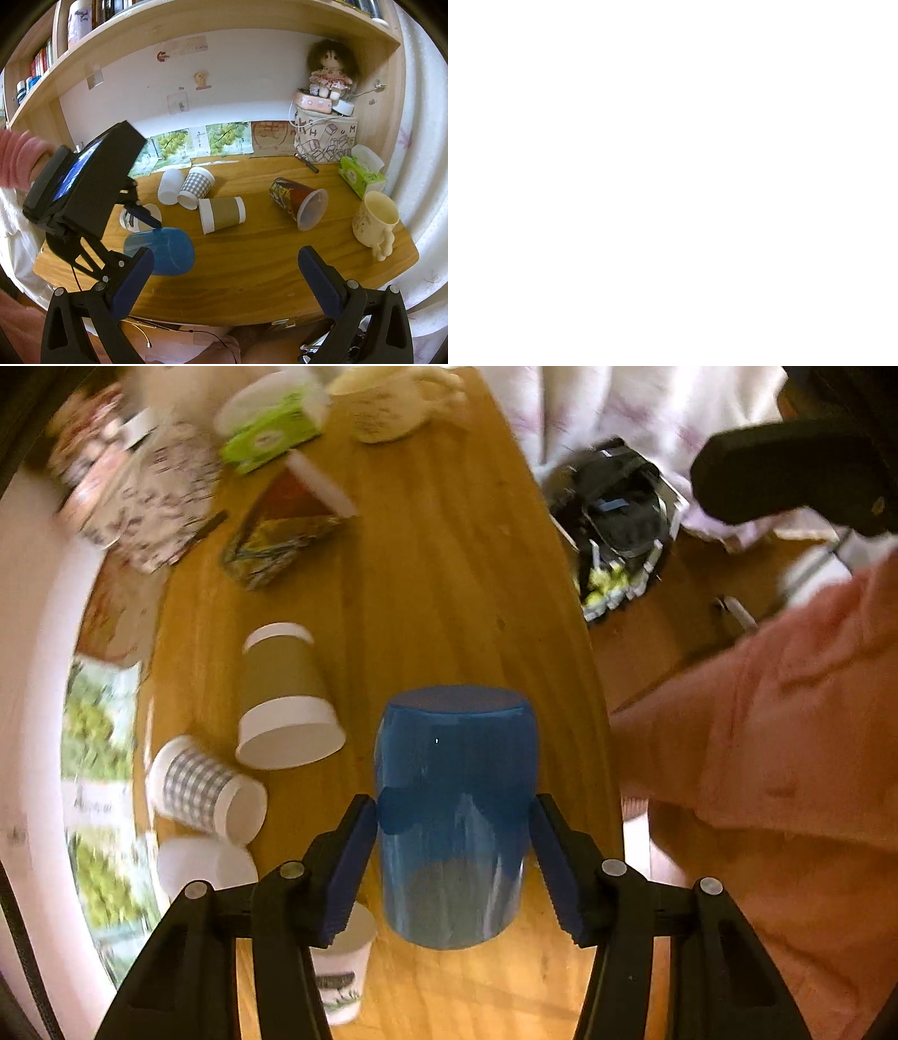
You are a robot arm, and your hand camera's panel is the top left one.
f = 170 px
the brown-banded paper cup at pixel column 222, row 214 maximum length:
9 cm
